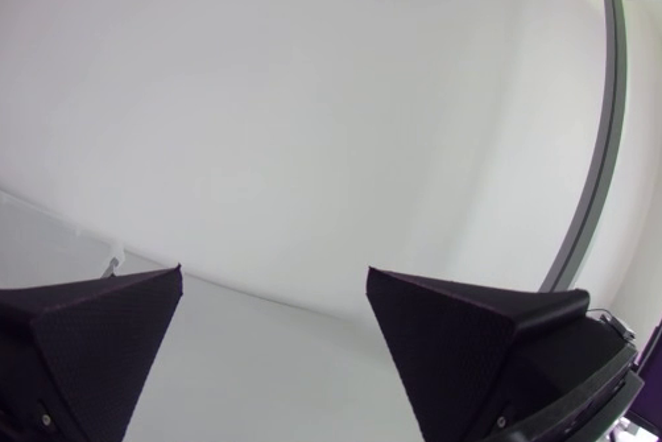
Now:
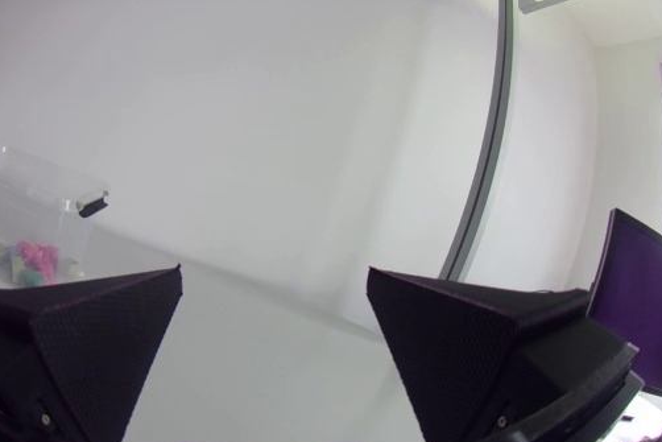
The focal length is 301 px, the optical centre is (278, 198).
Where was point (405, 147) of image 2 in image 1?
[501, 152]
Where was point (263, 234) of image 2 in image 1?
[330, 260]
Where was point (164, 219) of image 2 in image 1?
[204, 243]
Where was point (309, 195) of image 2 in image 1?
[389, 213]
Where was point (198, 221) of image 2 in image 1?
[248, 245]
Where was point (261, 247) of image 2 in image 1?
[327, 274]
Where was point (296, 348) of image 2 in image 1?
[369, 422]
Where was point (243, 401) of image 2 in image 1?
out of view
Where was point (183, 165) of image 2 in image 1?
[227, 176]
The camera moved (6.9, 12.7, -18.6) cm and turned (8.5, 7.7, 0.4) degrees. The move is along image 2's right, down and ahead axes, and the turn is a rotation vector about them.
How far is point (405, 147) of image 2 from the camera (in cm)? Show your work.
Match in image 1: (501, 152)
Lens distortion: too large to triangulate
Estimated depth ≈ 81.3 cm
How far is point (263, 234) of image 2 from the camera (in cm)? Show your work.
Match in image 1: (330, 260)
Lens distortion: small
Corrected for the turn = (330, 260) rotated by (-8.5, -7.7, -0.4) degrees = (291, 307)
Parallax in y = 307 - 234 = 73 px
Pixels from centre = 307 - 198 = 109 px
Depth = (focal length · move down - pixels from centre · move ahead) / parallax = (301 · 12.7 - 109 · (-18.6)) / 73 = (3822.7 - (-2027.4)) / 73 = 5850.1 / 73 = 80.1 cm
